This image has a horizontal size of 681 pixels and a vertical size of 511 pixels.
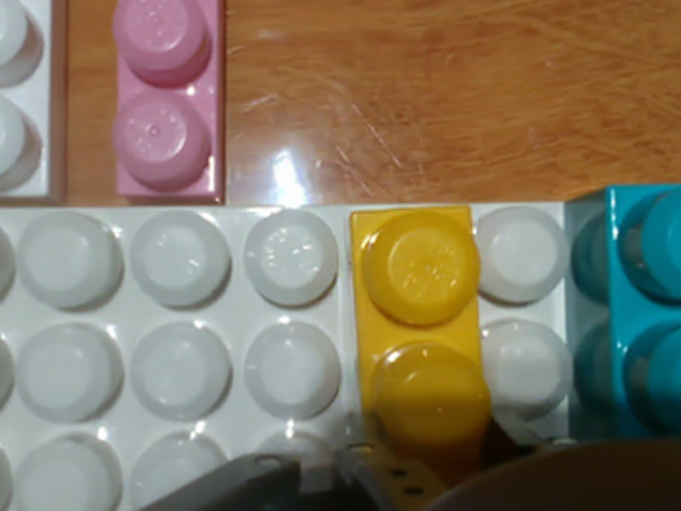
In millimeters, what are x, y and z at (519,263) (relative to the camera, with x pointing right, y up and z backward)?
(49, -2, -242)

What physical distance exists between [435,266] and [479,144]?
10.3 cm

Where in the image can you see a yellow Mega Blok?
(421, 332)

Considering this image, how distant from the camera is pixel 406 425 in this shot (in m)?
0.184

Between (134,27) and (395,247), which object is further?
(134,27)

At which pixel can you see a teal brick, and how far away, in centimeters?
(670,316), 21.9 centimeters

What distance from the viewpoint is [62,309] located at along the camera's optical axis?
9.56 inches

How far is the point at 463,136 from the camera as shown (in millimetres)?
282

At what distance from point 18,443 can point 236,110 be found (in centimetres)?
12.3

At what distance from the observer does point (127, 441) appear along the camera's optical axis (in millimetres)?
249

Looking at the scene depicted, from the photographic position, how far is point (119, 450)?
9.81 inches

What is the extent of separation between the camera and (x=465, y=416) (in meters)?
0.184

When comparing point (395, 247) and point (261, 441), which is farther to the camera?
point (261, 441)

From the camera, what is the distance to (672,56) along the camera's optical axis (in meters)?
0.286

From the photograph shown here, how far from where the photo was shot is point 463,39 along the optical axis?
284mm

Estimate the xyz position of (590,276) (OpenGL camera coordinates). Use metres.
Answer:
(0.066, -0.006, -0.234)

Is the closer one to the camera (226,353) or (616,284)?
(616,284)

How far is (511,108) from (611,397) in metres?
0.105

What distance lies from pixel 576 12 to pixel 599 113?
0.034 m
